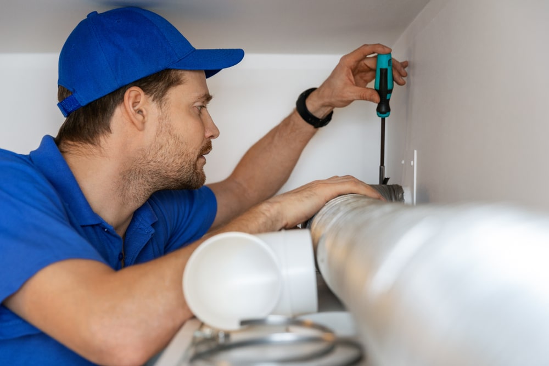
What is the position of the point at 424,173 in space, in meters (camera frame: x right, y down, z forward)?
(0.35, -0.02, 1.16)

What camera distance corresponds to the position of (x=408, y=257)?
42 centimetres

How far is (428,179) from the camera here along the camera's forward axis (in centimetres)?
113

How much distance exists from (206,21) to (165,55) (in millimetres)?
207

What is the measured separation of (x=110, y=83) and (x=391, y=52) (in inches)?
28.0

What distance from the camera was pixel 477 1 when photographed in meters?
0.86

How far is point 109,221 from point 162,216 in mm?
179

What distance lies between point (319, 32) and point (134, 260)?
748 millimetres

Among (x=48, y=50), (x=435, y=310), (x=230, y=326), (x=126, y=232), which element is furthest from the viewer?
(x=48, y=50)

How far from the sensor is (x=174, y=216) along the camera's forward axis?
4.47ft

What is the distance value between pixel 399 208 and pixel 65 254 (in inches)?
19.0

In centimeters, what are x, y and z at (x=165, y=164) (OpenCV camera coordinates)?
(-25, -4, 112)

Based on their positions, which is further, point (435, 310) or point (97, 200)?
point (97, 200)

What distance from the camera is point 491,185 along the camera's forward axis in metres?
0.82

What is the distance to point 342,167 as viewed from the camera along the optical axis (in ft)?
4.99

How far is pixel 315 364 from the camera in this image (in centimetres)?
51

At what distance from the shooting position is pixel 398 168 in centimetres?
138

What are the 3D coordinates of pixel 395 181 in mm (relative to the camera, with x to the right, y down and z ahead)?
(347, -5, 1409)

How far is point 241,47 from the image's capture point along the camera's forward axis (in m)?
1.43

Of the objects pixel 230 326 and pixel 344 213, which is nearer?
pixel 230 326

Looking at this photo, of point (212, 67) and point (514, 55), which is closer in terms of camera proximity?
point (514, 55)

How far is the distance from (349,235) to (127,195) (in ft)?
2.30

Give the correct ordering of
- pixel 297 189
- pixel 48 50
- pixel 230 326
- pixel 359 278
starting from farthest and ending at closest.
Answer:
1. pixel 48 50
2. pixel 297 189
3. pixel 230 326
4. pixel 359 278
